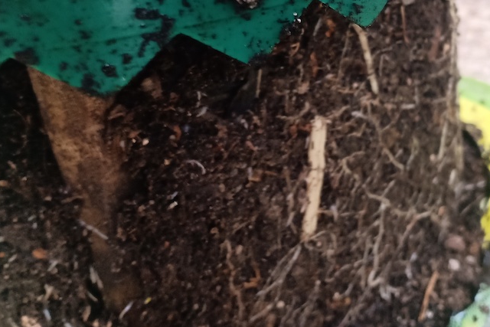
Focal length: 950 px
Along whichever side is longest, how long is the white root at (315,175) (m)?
approx. 0.053 m
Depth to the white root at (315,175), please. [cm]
approx. 40.2 cm
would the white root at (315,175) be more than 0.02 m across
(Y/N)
N
